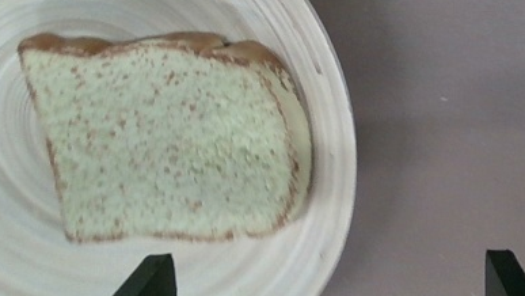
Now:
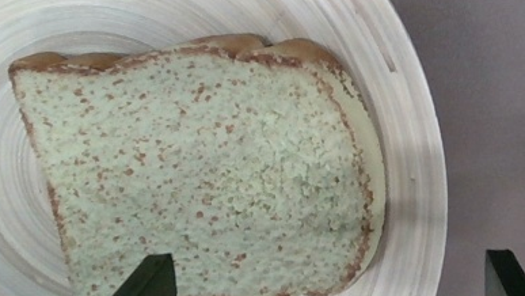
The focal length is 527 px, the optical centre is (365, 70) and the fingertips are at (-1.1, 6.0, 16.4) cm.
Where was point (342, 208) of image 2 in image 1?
[275, 173]
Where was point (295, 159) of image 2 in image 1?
[241, 134]
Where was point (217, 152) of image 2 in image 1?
[182, 124]
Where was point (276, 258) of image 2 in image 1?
[224, 207]
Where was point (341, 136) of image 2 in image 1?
[276, 120]
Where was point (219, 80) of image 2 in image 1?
[185, 70]
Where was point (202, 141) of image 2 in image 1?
[171, 115]
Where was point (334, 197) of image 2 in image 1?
[269, 164]
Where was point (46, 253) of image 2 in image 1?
[43, 190]
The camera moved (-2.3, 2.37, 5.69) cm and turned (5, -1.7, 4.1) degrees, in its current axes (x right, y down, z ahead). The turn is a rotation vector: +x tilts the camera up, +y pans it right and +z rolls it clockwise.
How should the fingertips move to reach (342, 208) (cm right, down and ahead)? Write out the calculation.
Match in image 1: (275, 173)
Lens distortion: small
Without the rotation = (275, 173) rotated by (-5, 1.7, -4.1) degrees = (299, 227)
Parallax in x = 299 − 342 = -43 px
Pixels from centre = 299 − 365 = -66 px
Depth = (focal length × move right − pixels from centre × move ahead) / parallax = (527 × (-2.3) − (-66) × 5.69) / (-43) = (-1212.1 − (-375.54)) / (-43) = -836.56 / (-43) = 19.5 cm
Right of the camera = (x − centre x) × depth / focal length = (342 − 365) × 19.5 / 527 = -0.9 cm
Down from the camera = (y − centre y) × depth / focal length = (208 − 70) × 19.5 / 527 = 5.1 cm
Offset = (right, down, depth) − fingertips = (-0.9, 5.1, 19.5) − (-1.1, 6.0, 16.4) = (0.2, -0.9, 3.1) cm
Would the fingertips close on that exact spot? no
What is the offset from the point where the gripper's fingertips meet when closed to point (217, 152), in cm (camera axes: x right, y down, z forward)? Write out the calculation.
Match in image 1: (182, 124)
Lens distortion: small
Without the rotation = (182, 124) rotated by (-5, 1.7, -4.1) degrees = (203, 183)
Parallax in y = 183 − 152 = 31 px
Pixels from centre = 183 − 70 = 113 px
Depth = (focal length × move down − pixels from centre × move ahead) / parallax = (527 × 2.37 − 113 × 5.69) / 31 = (1248.99 − 642.97) / 31 = 606.02 / 31 = 19.5 cm
Right of the camera = (x − centre x) × depth / focal length = (217 − 365) × 19.5 / 527 = -5.5 cm
Down from the camera = (y − centre y) × depth / focal length = (152 − 70) × 19.5 / 527 = 3.0 cm
Offset = (right, down, depth) − fingertips = (-5.5, 3.0, 19.5) − (-1.1, 6.0, 16.4) = (-4.4, -3.0, 3.1) cm
Would the fingertips close on that exact spot? no
